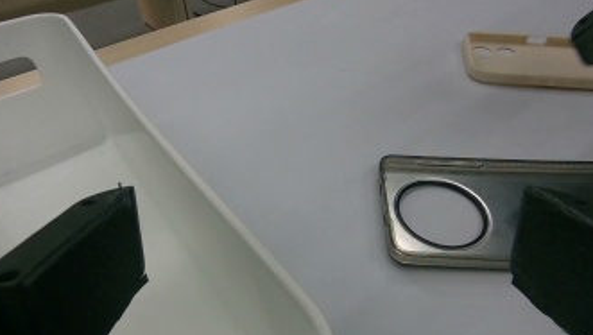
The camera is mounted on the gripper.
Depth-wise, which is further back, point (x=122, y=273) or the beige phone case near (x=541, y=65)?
beige phone case near (x=541, y=65)
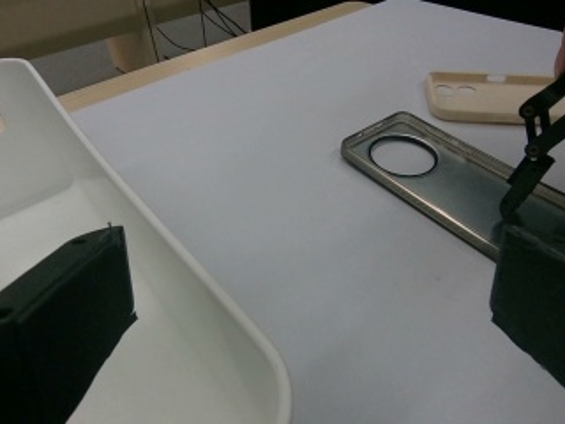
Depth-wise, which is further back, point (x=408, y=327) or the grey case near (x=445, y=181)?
grey case near (x=445, y=181)
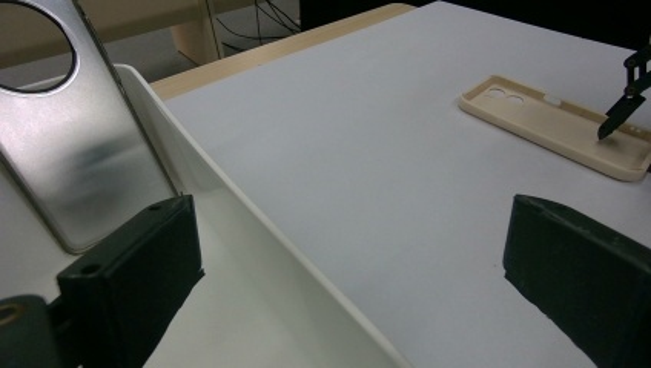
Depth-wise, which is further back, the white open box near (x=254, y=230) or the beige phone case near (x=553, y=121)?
beige phone case
